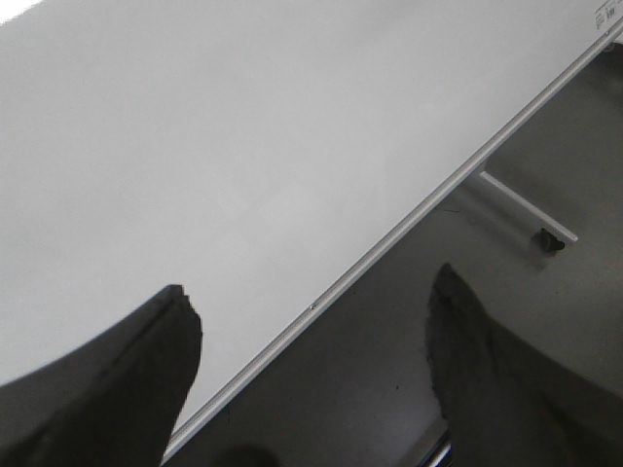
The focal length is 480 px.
Q: What is the depth value of the spot at pixel (555, 43), in m? Leave out the unit.
A: 0.569
Q: From the camera, how far is the spot at pixel (217, 34), in m? Leave out the unit.
A: 0.356
Q: Is the spot at pixel (117, 409) more remote from the camera than the spot at pixel (161, 187)? Write 1 for yes and 0 for no.
A: 0
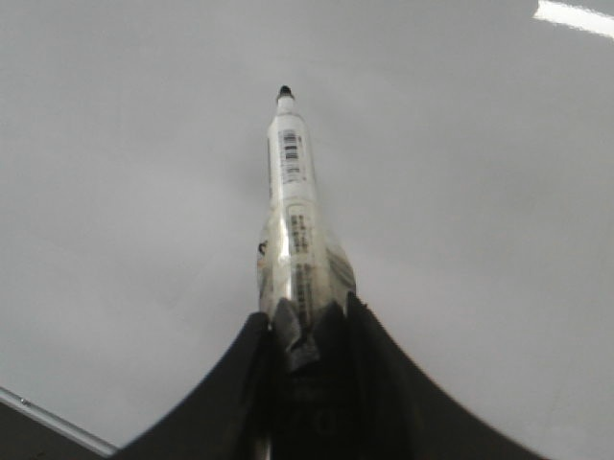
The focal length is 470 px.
Q: What is the depth value of the spot at pixel (296, 39), in m? Leave out the unit.
A: 0.219
Q: From the camera, how far is the spot at pixel (363, 193), in m? Leave out the unit.
A: 0.235
Q: Is the spot at pixel (110, 424) more remote from the camera than the spot at pixel (310, 193)? Write 1 for yes and 0 for no.
A: 1
